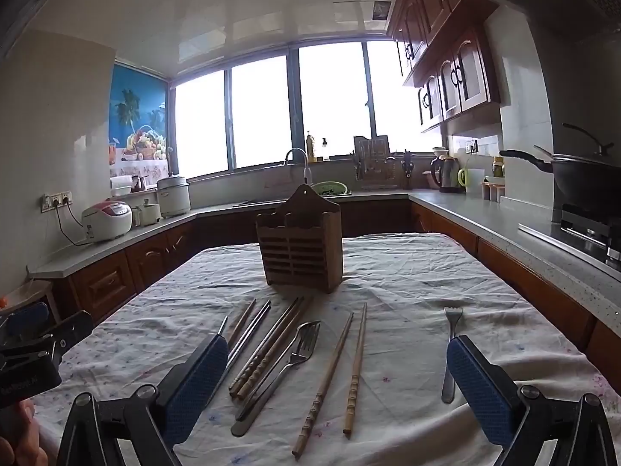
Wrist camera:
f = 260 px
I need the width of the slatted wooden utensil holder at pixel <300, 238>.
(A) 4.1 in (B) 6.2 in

B

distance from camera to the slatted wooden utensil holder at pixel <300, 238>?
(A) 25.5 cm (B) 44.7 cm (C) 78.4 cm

B

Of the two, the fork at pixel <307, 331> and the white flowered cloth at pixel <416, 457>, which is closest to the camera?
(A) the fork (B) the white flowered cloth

B

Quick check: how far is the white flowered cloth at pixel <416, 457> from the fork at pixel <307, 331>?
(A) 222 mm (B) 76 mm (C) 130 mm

A

